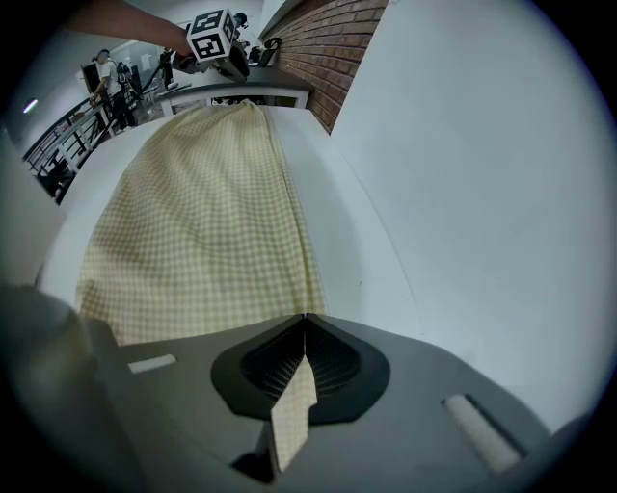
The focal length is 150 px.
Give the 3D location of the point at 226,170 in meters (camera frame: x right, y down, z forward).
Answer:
(-0.099, -0.089, 0.155)

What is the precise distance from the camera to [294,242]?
0.139m

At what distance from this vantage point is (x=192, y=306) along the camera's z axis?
3.57 inches

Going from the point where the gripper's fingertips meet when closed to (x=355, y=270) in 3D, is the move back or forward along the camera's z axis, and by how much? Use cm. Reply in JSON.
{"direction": "forward", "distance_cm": 3.7}

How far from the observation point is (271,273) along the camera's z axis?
0.119 metres

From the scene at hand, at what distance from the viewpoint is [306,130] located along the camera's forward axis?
243mm

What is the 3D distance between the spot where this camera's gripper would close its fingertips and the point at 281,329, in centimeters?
2.6

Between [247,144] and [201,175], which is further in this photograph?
[247,144]

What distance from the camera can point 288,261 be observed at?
0.129 meters

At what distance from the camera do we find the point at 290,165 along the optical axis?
0.187 m

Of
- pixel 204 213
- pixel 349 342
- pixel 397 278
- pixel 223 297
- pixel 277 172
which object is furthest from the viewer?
pixel 277 172

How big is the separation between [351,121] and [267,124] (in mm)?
153

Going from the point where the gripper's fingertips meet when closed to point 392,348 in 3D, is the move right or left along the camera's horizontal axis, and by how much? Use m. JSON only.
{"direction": "right", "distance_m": 0.048}

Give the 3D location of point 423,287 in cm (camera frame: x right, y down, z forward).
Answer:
(12.6, 4.8, 12.8)

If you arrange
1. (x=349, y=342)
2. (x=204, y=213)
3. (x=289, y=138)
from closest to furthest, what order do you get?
(x=349, y=342) < (x=204, y=213) < (x=289, y=138)

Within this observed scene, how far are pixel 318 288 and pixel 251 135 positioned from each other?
251 mm

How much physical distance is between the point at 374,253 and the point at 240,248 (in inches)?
5.51

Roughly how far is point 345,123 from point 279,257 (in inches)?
9.45

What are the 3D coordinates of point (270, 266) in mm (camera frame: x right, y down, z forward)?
(-31, 20, 122)

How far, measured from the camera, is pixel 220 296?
100 mm

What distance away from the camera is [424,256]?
126mm

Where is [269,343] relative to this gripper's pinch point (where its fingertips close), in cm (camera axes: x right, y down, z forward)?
(-1.2, -0.1, -4.1)

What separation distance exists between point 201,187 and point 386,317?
24.2 cm

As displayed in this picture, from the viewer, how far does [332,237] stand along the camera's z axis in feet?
0.502

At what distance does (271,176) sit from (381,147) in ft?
0.467

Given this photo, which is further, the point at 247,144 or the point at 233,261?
the point at 247,144

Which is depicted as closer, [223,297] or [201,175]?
[223,297]
